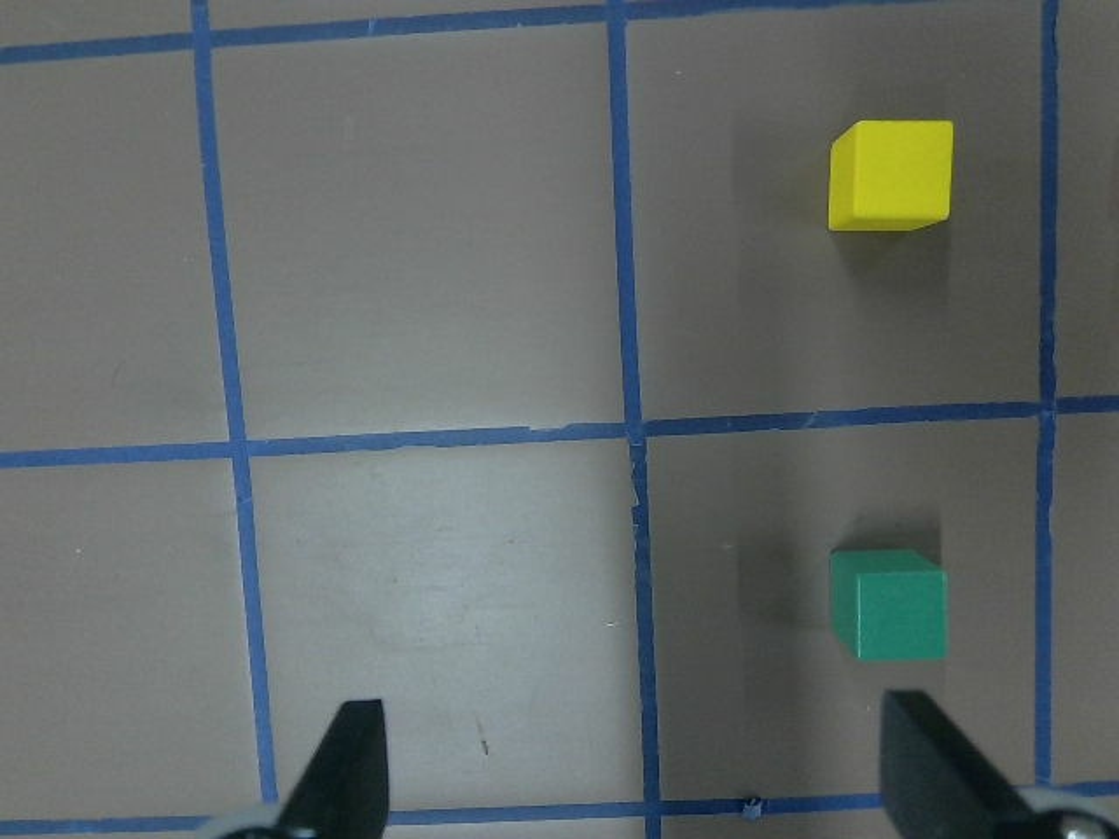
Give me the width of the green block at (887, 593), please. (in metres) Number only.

0.060

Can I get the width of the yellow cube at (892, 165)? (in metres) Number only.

0.061

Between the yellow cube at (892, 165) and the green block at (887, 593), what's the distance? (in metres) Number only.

0.226

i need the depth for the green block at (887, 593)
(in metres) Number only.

0.437

